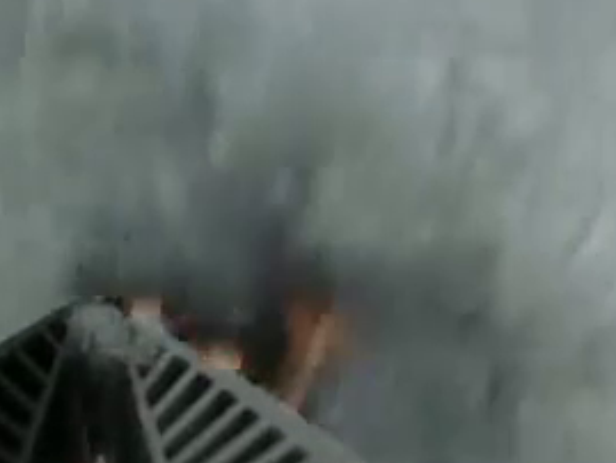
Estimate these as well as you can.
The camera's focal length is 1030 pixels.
The distance from the camera to pixel (99, 418) is 0.12 metres.
In the real scene, pixel (1, 427) and pixel (99, 418) are separated by 0.02 metres, point to point.
From the viewpoint of this photo, pixel (1, 427) is 0.11 metres away.
Looking through the camera, pixel (335, 269) is about 0.23 metres away.
